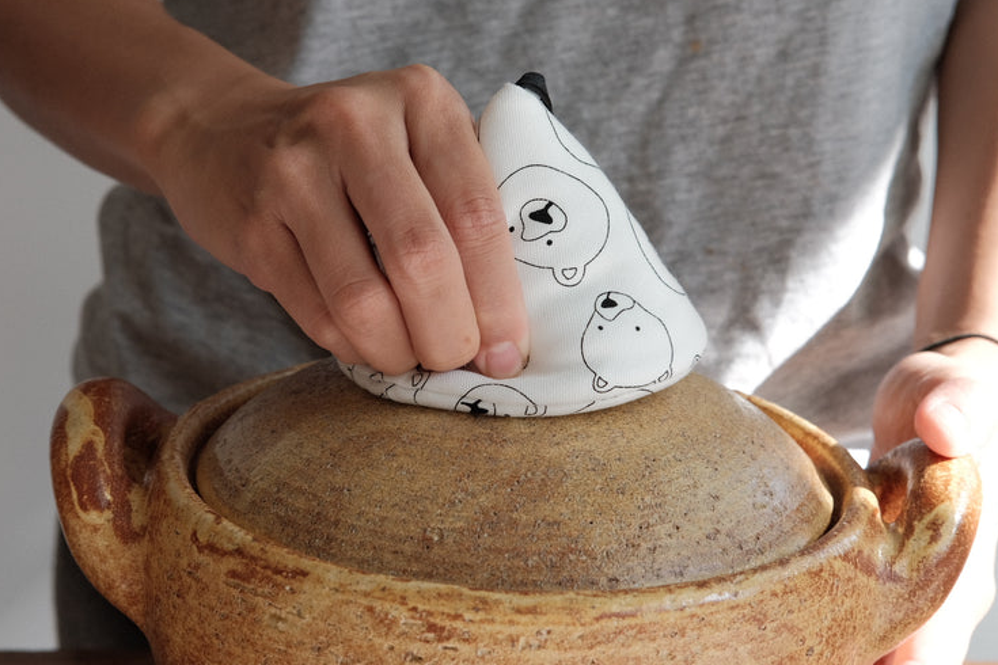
1. how wide the white fabric lid cover at 566,282 is in inches? Answer in JSON.
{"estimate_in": 3.9}
2. Determine the length of the domed lid at 516,487. In inches, please. Answer in JSON.
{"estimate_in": 6.8}
3. Estimate depth: the white fabric lid cover at 566,282. In inches, please. Answer in JSON.
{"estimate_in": 19.4}
